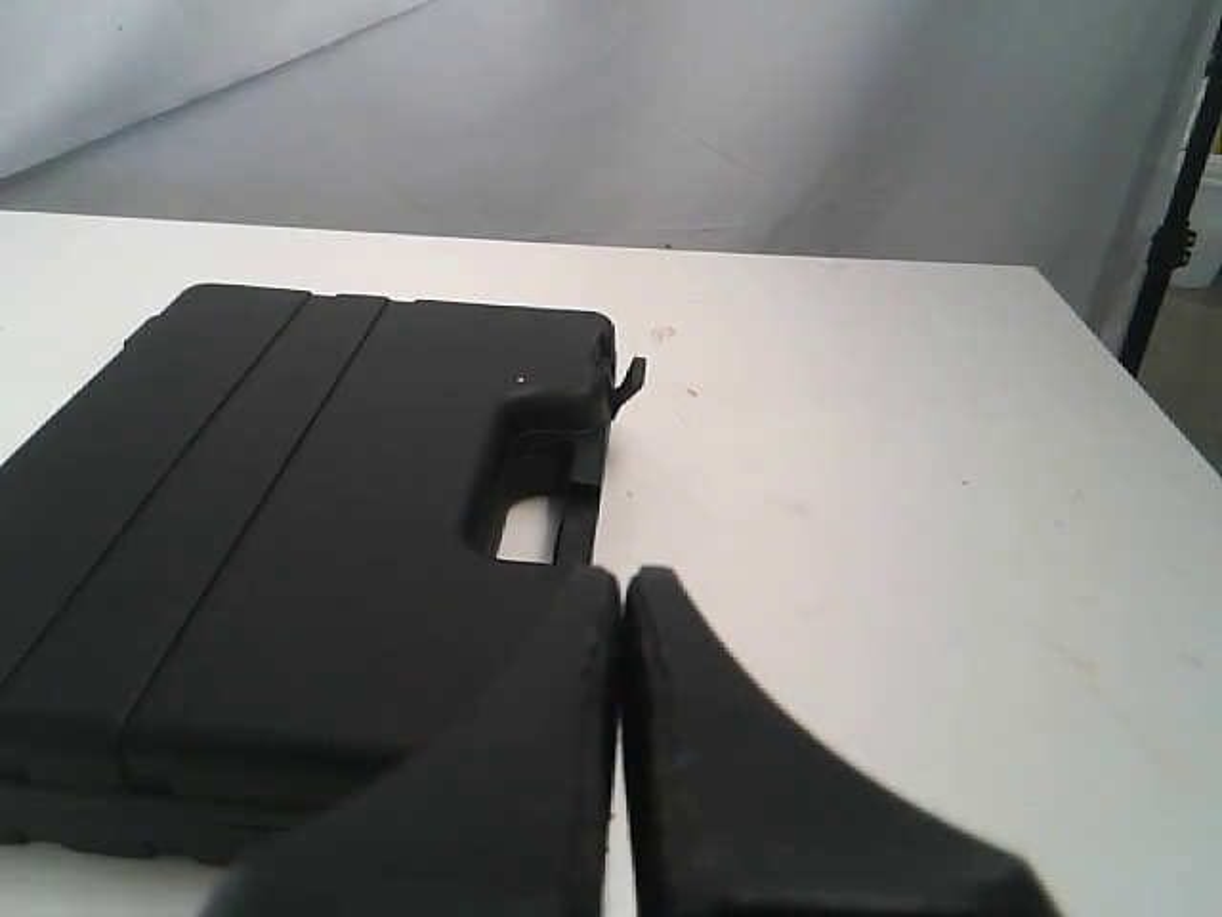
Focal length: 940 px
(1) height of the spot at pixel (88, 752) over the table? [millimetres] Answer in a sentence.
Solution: Relative to the table, the height of the spot at pixel (88, 752) is 54 mm.
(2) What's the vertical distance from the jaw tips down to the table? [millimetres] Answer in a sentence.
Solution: The fingertips are 178 mm off the table.
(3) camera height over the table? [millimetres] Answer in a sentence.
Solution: The camera is 272 mm above the table.
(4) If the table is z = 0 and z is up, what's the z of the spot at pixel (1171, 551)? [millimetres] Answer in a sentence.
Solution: Measured up from the table, the spot at pixel (1171, 551) is at 0 mm.
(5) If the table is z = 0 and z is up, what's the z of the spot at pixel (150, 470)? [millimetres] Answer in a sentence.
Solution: The spot at pixel (150, 470) is 58 mm above the table.
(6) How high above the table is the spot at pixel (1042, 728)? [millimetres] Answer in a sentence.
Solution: The spot at pixel (1042, 728) is 0 mm above the table.
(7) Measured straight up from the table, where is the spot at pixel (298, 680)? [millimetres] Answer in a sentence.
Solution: Relative to the table, the height of the spot at pixel (298, 680) is 60 mm.
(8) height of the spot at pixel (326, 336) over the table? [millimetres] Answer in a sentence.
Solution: Relative to the table, the height of the spot at pixel (326, 336) is 58 mm.
